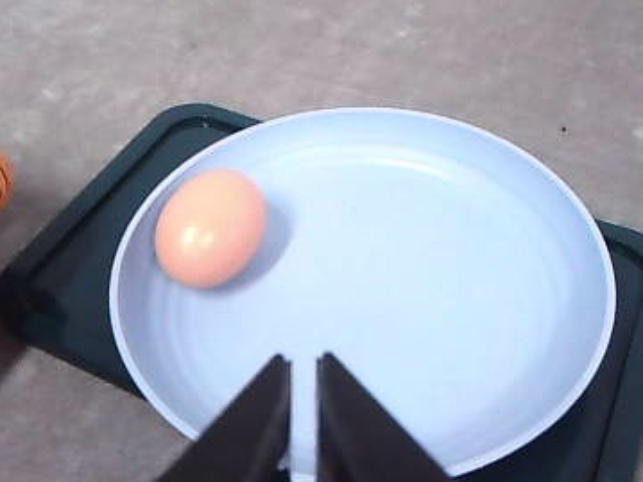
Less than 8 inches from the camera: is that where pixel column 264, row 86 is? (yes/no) no
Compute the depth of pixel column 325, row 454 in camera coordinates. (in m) 0.101 meters.
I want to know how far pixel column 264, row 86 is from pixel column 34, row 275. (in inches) It comes to 6.8 inches.
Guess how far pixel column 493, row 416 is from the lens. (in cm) Pixel column 493, row 416 sits about 30.2 centimeters away.
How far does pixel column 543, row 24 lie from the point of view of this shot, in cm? Approximately 50.0 centimeters.
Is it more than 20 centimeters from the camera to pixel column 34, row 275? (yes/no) yes
